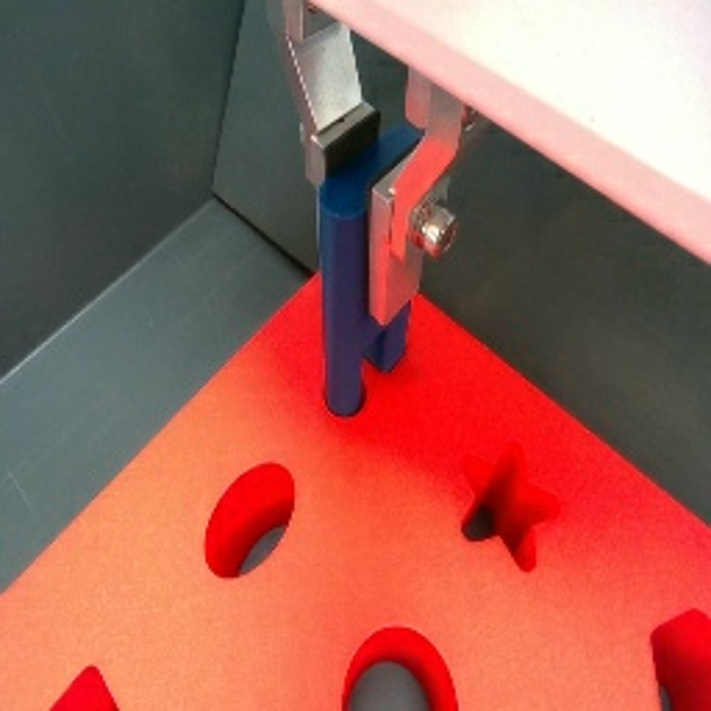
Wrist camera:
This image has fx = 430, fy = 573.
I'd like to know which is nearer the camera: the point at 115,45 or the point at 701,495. The point at 701,495
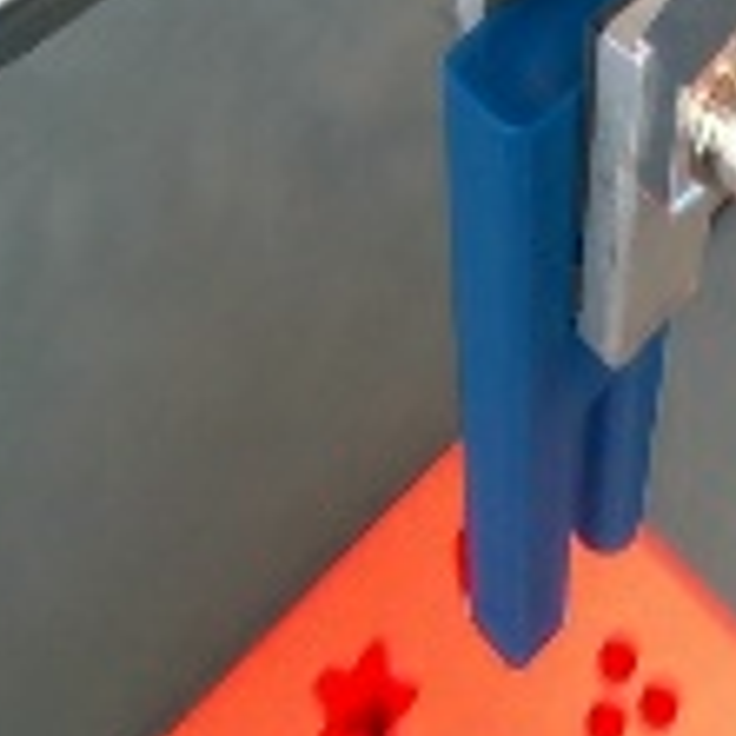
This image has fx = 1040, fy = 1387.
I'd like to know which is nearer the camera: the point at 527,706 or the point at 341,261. The point at 527,706
